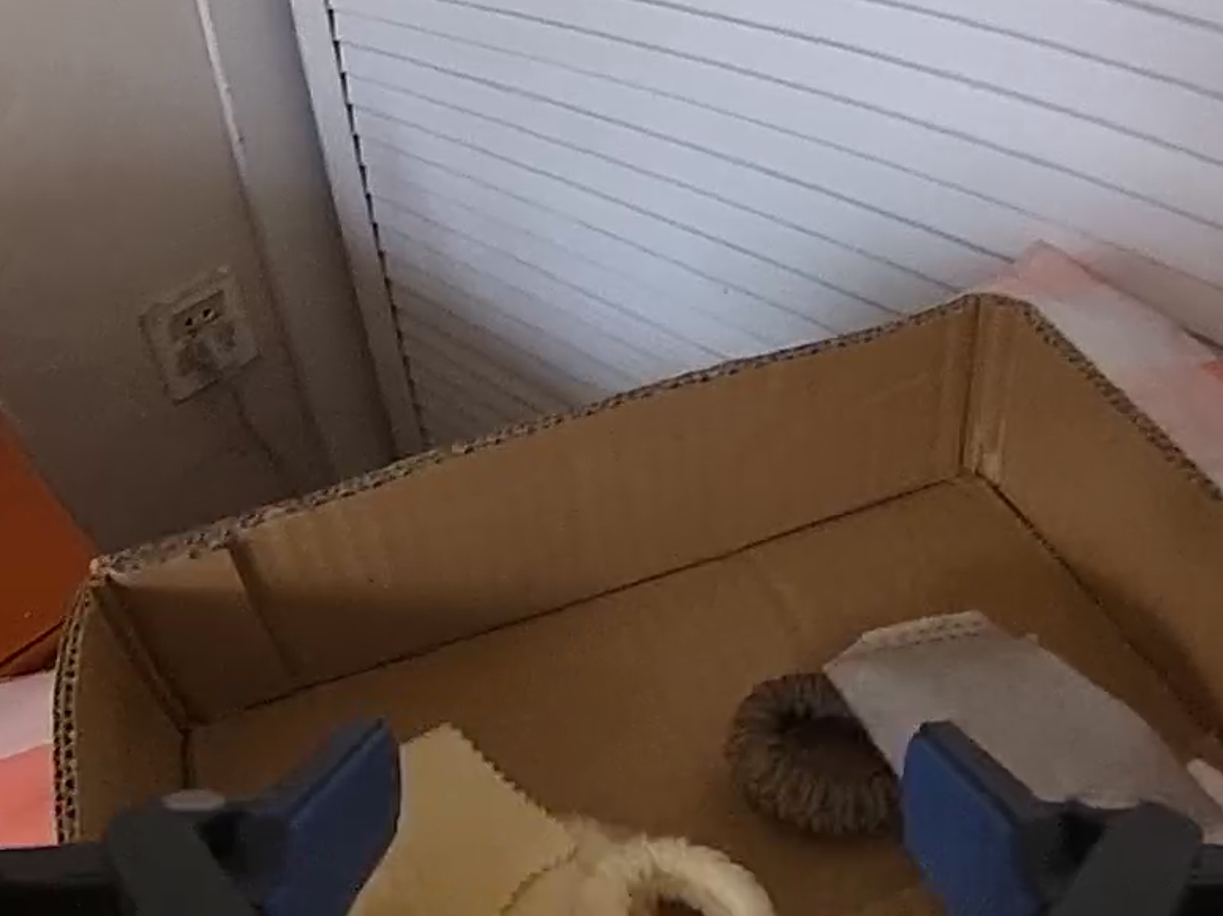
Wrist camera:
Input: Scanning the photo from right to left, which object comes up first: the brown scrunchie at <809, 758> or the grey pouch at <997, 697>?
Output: the grey pouch
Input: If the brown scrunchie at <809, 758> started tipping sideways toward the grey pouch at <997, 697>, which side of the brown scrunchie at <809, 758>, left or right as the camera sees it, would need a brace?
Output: right
